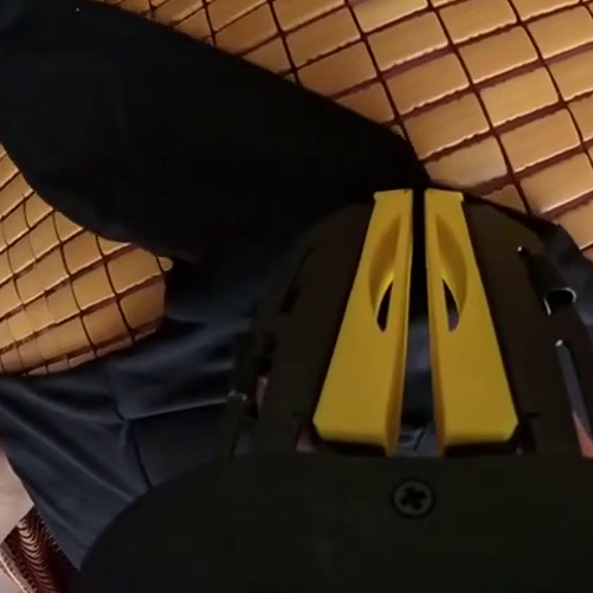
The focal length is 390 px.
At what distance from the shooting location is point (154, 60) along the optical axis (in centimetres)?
20.2

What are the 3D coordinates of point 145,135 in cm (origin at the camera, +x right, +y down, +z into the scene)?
(-9.1, -8.5, 21.0)

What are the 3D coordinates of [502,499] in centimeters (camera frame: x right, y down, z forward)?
(2.5, 3.0, 4.7)

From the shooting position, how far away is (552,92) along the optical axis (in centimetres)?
13.5

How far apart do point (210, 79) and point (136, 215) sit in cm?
8.6

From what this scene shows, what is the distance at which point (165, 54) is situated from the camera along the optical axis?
0.200 metres

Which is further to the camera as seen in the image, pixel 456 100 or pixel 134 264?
pixel 134 264

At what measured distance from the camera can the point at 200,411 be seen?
23.0cm

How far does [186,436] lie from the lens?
0.772 ft

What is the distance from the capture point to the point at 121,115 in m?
0.214

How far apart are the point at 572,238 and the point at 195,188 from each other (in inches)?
7.52

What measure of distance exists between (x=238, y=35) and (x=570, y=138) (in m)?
0.185

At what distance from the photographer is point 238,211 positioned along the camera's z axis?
19.6cm

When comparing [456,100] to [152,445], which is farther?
[152,445]

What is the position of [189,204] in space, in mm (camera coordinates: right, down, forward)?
(-58, -45, 205)

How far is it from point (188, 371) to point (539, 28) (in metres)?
0.261

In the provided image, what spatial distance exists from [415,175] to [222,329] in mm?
124

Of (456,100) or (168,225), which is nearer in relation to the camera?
(456,100)

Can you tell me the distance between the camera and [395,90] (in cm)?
16.2

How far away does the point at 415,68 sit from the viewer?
0.512 feet

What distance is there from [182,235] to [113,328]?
0.091 metres
